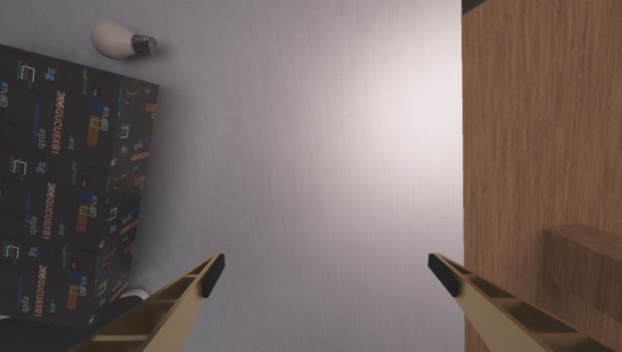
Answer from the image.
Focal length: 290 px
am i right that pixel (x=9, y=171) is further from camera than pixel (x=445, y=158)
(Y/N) N
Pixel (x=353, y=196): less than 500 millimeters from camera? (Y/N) Y
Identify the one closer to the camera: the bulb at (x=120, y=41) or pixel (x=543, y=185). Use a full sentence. Out of the bulb at (x=120, y=41) and pixel (x=543, y=185), closest to the camera is the bulb at (x=120, y=41).
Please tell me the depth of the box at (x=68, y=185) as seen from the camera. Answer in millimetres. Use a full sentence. The depth of the box at (x=68, y=185) is 203 millimeters.
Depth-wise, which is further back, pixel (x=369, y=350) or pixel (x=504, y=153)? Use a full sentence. Of pixel (x=369, y=350) and pixel (x=504, y=153), the one sitting further away is pixel (x=504, y=153).
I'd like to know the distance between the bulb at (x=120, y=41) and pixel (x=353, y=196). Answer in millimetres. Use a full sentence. The bulb at (x=120, y=41) and pixel (x=353, y=196) are 224 millimeters apart.
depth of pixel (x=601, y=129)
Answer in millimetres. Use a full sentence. The distance between the lens and pixel (x=601, y=129) is 1171 millimeters.
